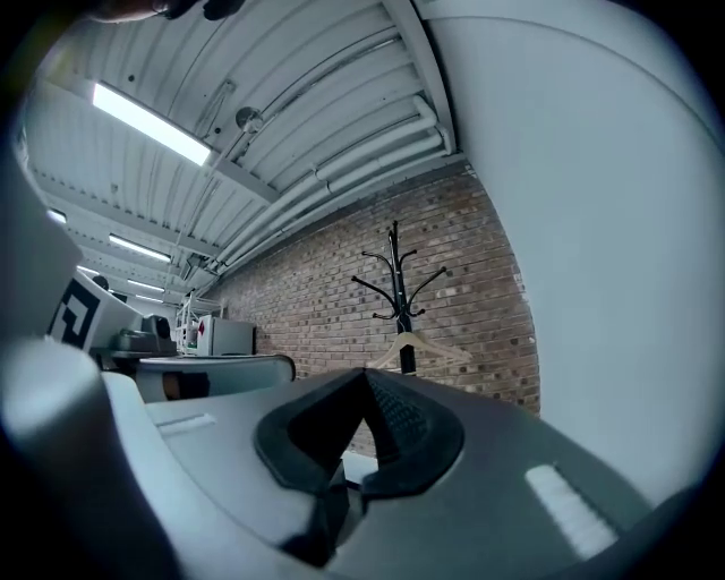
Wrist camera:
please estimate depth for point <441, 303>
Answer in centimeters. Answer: In this image, the depth of point <441, 303> is roughly 98.5 centimetres.
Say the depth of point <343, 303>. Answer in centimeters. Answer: The image puts point <343, 303> at a depth of 133.5 centimetres.
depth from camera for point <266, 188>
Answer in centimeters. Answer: Point <266, 188> is at a depth of 156.5 centimetres.
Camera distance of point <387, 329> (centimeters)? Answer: The distance from the camera to point <387, 329> is 111.8 centimetres.
